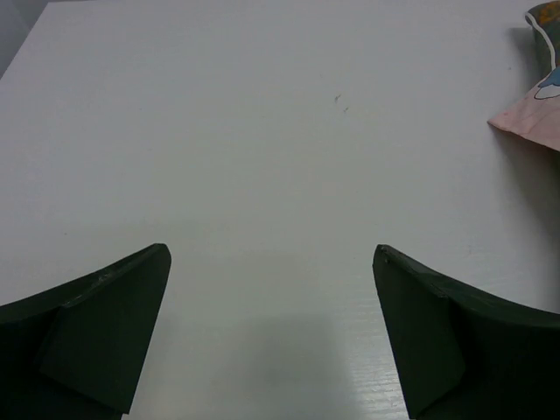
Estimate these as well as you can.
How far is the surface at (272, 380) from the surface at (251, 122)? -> It's about 21.8 centimetres.
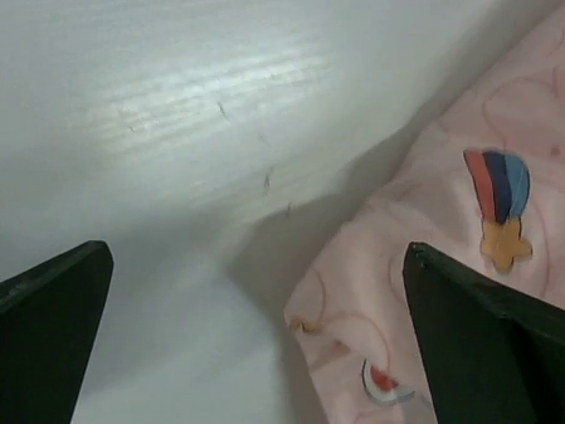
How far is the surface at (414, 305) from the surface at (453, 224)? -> It's about 6.7 centimetres.
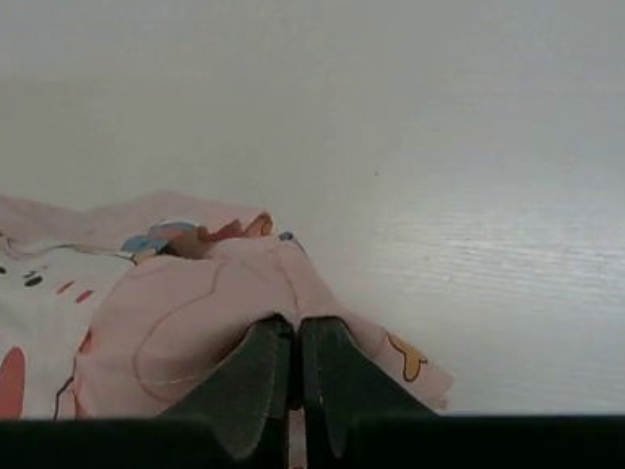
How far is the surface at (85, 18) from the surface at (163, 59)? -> It's about 7.2 centimetres.
